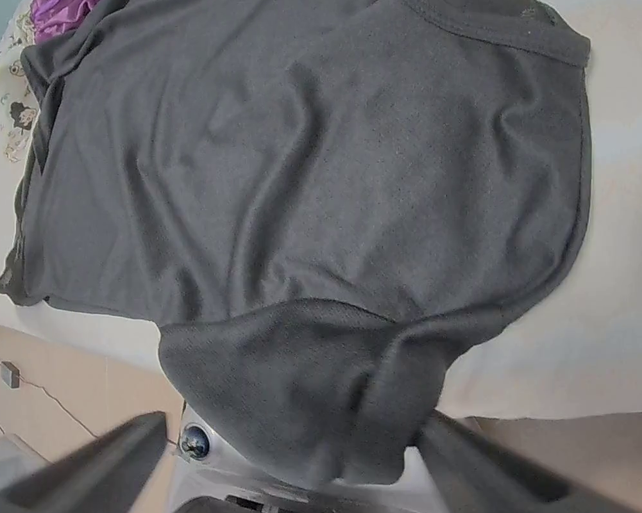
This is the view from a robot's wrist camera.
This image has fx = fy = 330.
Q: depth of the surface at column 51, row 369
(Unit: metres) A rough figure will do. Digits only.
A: 1.05
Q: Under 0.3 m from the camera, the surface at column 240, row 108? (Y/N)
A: Y.
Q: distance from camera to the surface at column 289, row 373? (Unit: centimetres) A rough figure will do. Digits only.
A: 15
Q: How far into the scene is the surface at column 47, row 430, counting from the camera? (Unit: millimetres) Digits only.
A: 1009
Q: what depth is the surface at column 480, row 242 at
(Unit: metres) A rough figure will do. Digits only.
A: 0.13
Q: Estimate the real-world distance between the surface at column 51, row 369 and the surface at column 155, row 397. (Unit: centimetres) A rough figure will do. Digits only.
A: 70
